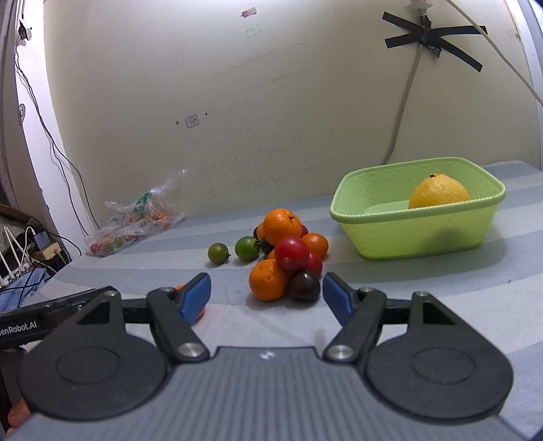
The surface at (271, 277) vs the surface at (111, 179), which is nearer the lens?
The nearer one is the surface at (271, 277).
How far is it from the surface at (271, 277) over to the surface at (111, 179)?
Around 0.658 m, point to point.
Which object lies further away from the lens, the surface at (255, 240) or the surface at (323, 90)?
The surface at (323, 90) sits farther back.
